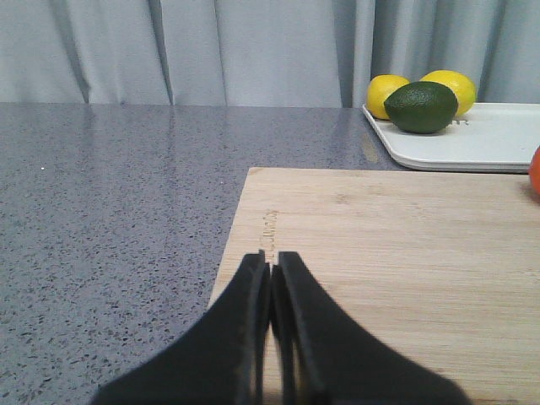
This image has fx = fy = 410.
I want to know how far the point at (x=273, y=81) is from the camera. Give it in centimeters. 66.0
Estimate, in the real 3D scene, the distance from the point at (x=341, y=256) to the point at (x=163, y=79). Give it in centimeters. 50.4
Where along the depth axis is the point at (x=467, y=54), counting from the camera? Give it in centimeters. 65.2
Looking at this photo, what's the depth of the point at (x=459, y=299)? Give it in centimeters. 22.0
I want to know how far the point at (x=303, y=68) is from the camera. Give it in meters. 0.651
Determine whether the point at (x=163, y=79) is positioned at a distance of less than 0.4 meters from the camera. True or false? False
